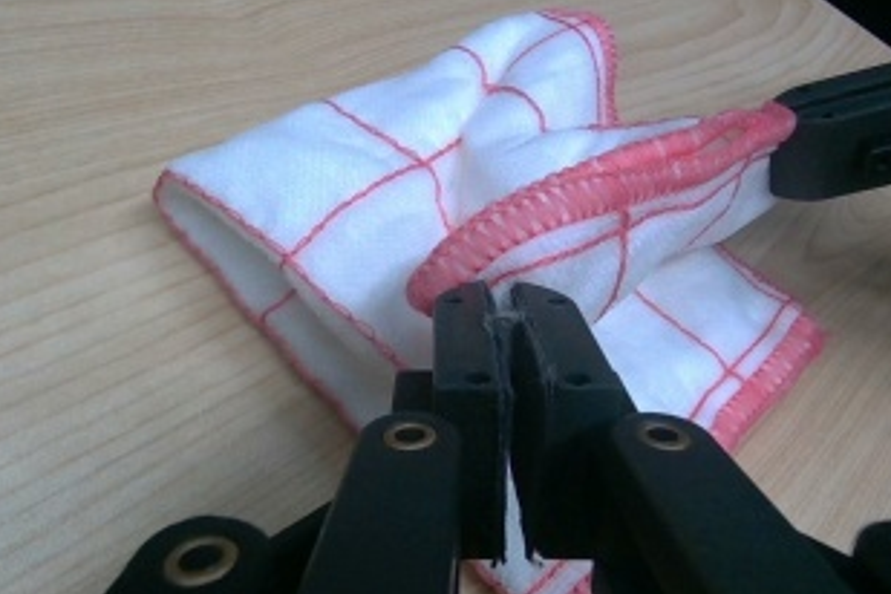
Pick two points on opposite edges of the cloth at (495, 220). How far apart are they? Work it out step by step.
Real span ≈ 14.5 cm
Endpoints: (156, 202), (732, 233)
Apparent span = √((732 − 156)² + (233 − 202)²) = 577 px
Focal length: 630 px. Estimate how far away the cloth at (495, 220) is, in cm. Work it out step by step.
Distance from the camera = focal length × real span ÷ apparent span = 630 × 14.5 ÷ 577 = 15.8 cm
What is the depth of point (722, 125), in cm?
13.5
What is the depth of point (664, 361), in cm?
16.6
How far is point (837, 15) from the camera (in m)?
0.380
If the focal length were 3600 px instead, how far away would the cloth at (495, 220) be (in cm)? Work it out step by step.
Distance from the camera = focal length × real span ÷ apparent span = 3600 × 14.5 ÷ 577 = 90.5 cm
